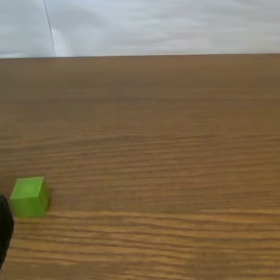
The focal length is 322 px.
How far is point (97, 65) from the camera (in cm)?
60.4
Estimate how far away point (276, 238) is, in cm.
28.3
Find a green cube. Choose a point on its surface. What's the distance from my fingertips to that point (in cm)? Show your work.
Where the fingertips would meet: pixel (166, 213), depth ≈ 9.9 cm
Green cube: pixel (29, 197), depth ≈ 29.4 cm
Ahead = object depth - fingertip depth = 29.4 - 9.9 = 19.5 cm
Right of the fingertips ≈ -12.6 cm
Down from the fingertips ≈ 4.5 cm
Distance = √(ahead² + right² + down²) = √(19.5² + (-12.6)² + 4.5²) = 23.6 cm
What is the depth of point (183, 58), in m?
0.62
